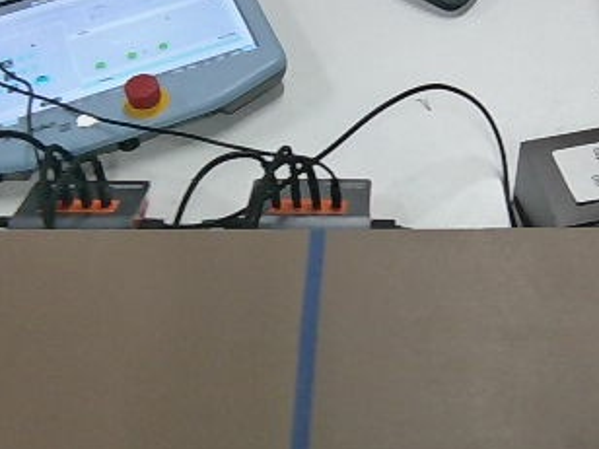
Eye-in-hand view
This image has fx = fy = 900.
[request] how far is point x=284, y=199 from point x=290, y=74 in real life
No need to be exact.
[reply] 17 centimeters
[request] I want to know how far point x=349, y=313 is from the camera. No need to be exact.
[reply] 52 centimeters
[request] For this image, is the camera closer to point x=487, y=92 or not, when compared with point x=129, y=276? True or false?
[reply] False
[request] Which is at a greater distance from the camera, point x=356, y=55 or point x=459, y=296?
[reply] Point x=356, y=55
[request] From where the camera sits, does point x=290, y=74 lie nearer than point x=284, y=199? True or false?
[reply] False
